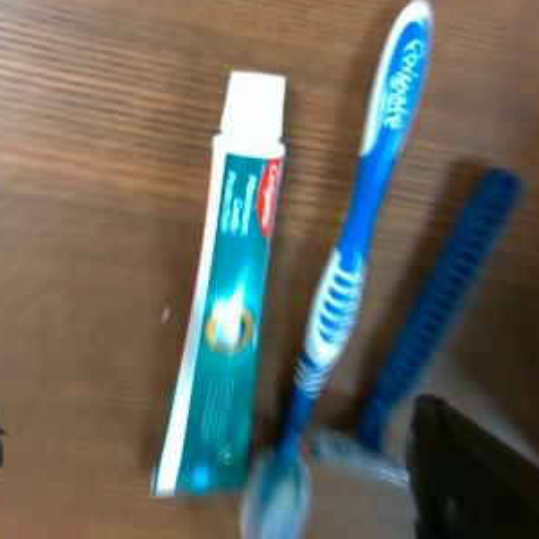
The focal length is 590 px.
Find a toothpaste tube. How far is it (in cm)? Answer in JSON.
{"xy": [202, 466], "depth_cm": 19.1}
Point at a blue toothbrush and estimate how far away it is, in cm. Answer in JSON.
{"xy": [273, 511], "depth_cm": 19.7}
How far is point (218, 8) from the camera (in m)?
0.177
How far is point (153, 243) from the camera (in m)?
0.192
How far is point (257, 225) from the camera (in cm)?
17.1
